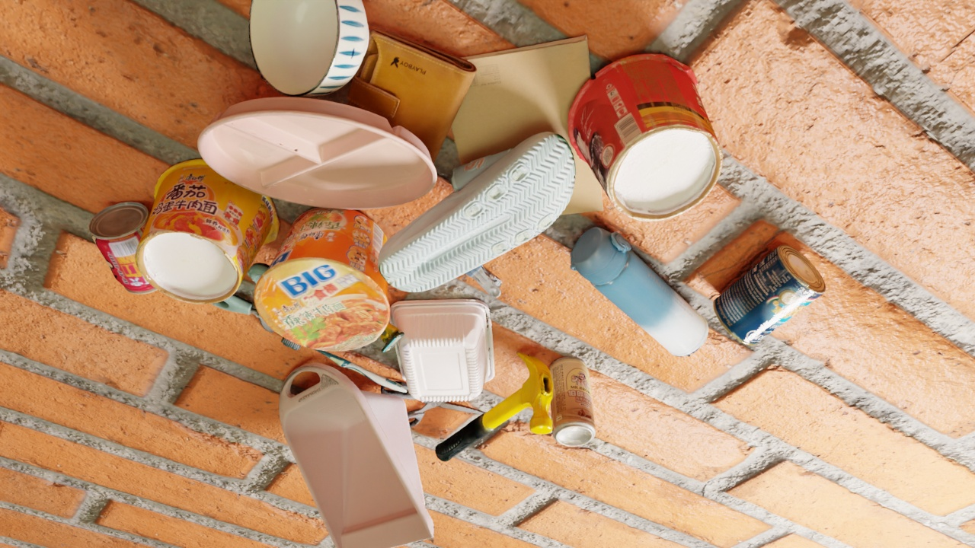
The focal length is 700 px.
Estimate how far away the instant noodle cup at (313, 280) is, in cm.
81.4
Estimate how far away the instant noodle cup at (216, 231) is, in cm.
77.9
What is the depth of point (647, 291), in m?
0.825
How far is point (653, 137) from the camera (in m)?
0.622
